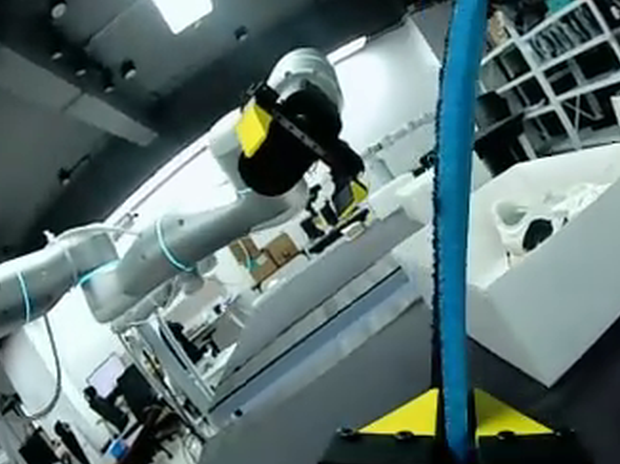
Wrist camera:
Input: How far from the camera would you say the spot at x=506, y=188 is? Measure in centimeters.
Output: 66.8 centimeters
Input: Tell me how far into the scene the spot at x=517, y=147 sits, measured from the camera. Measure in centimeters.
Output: 343.1 centimeters
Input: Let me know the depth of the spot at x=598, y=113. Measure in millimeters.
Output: 3251 millimeters
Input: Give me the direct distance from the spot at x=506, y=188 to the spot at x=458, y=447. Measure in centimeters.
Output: 68.2 centimeters
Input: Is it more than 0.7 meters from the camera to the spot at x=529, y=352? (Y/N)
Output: N
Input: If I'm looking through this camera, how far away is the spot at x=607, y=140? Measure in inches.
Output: 110.9 inches
